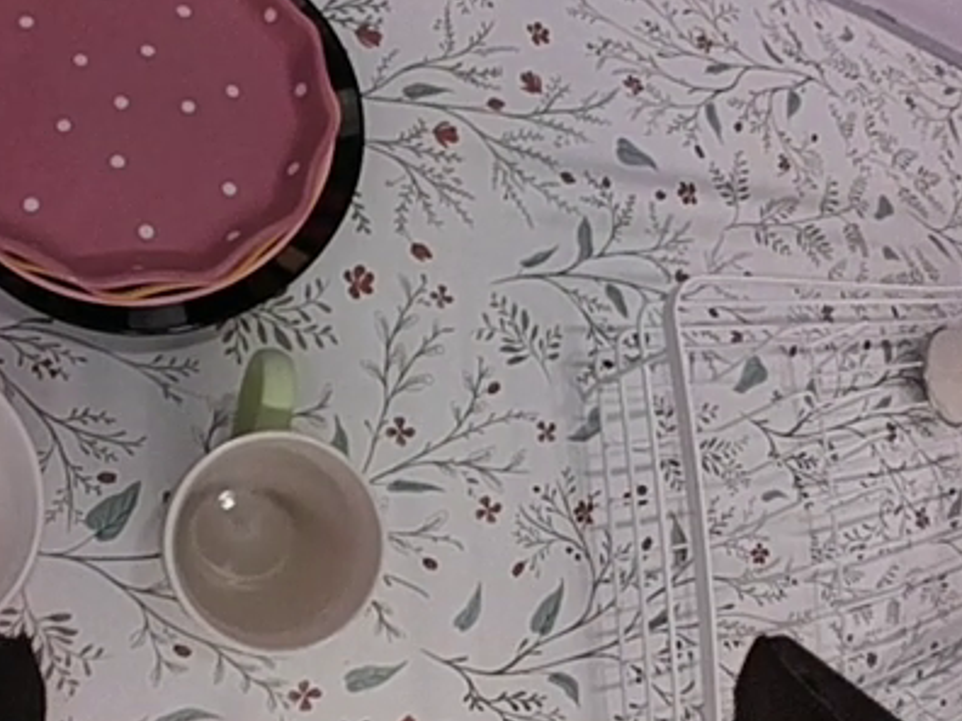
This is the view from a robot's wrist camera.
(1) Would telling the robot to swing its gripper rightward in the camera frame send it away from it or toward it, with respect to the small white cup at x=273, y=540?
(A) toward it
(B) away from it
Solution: B
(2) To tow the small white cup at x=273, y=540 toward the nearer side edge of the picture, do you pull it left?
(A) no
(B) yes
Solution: B
